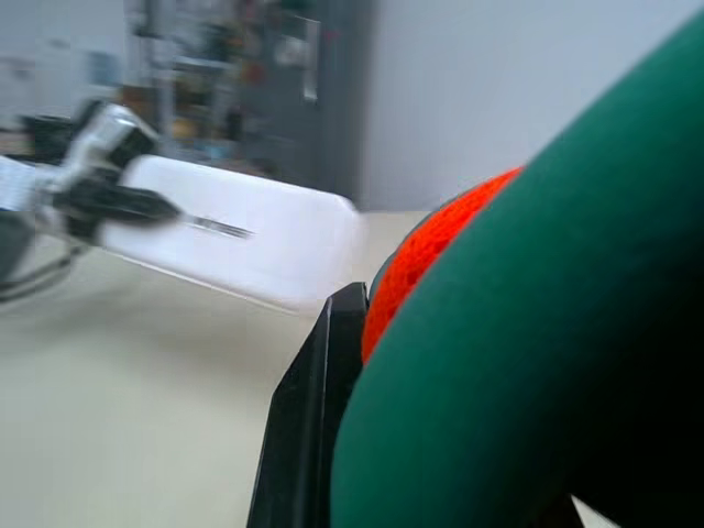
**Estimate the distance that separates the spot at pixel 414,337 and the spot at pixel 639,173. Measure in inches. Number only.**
1.3

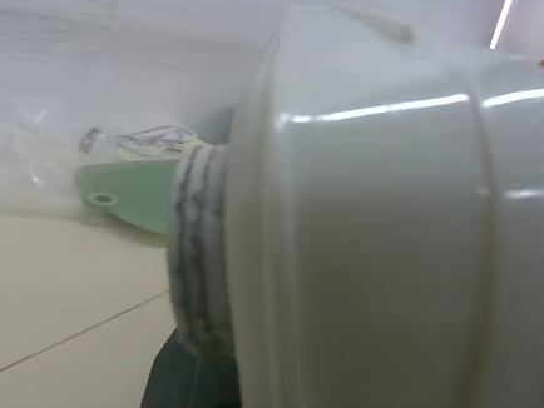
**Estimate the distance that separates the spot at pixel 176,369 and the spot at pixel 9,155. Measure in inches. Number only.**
22.9

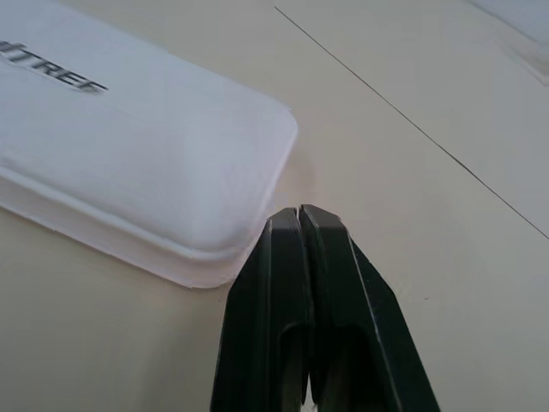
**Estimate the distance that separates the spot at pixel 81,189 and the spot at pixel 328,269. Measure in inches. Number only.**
2.9

